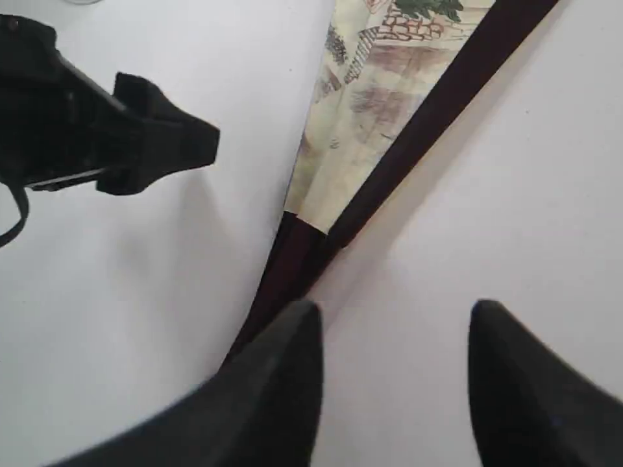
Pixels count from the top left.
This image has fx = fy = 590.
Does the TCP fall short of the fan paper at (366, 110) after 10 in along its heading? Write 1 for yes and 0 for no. 0
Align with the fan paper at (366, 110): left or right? left
